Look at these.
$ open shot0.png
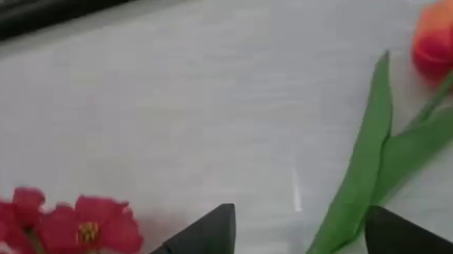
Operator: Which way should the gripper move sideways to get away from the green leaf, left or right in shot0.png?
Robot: Left
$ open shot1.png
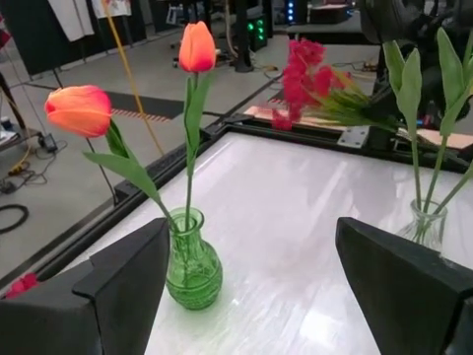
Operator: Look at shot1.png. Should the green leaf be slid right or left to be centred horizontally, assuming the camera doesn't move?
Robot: Right
